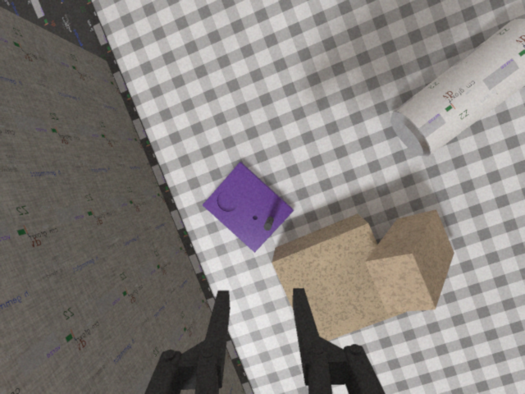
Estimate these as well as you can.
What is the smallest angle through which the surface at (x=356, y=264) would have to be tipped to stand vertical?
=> ~90°
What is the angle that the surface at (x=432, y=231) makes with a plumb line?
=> ~32°
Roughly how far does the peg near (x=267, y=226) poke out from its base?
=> ~3.9 cm
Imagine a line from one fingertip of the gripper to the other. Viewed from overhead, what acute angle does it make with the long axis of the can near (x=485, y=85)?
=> ~37°
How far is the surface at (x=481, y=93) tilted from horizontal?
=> ~12°
